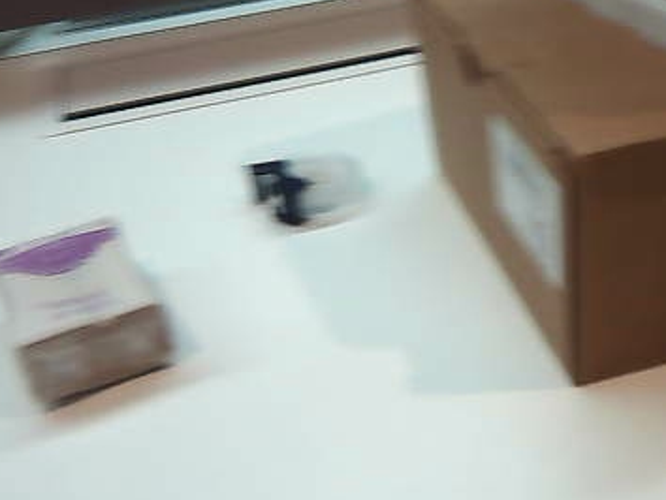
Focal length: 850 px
The real-world distance between point column 49, row 123 and point column 454, row 440 is approximately 37.4 centimeters.
Relative to the camera, point column 454, row 440 sits at a depth of 28.1 centimeters.
The estimated depth of point column 390, row 218 from the camera is 40.4 centimeters.
Measured from the camera, point column 501, row 478 is 26.5 centimeters away.
The range from the camera to point column 640, row 44 is 30.0 centimeters.
